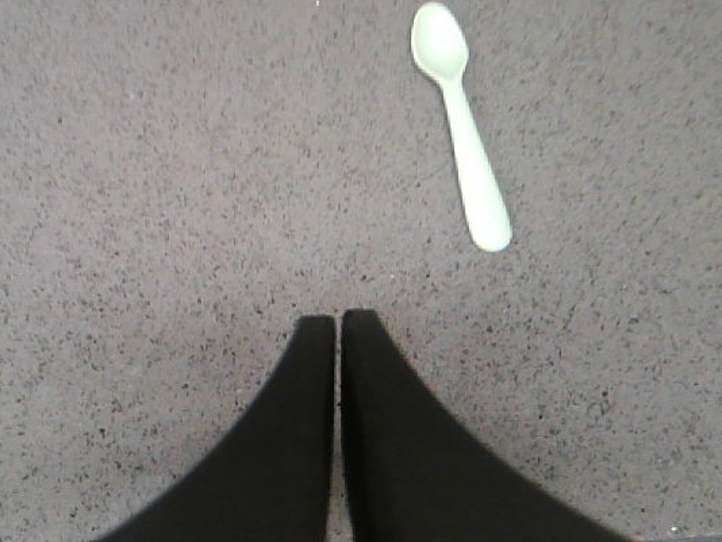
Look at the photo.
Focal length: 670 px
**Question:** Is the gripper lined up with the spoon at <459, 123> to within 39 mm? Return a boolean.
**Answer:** False

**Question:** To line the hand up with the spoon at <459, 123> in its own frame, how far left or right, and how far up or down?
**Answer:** Right: 74 mm; down: 32 mm

